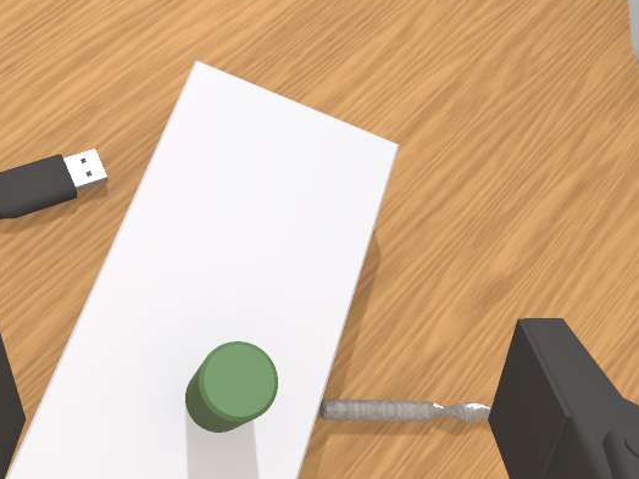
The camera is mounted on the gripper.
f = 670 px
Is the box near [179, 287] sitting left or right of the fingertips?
left
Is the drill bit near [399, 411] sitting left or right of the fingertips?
right
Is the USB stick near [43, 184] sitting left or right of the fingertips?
left
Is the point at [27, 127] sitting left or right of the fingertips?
left
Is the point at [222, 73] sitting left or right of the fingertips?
left
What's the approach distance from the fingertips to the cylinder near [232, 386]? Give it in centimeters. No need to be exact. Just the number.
3
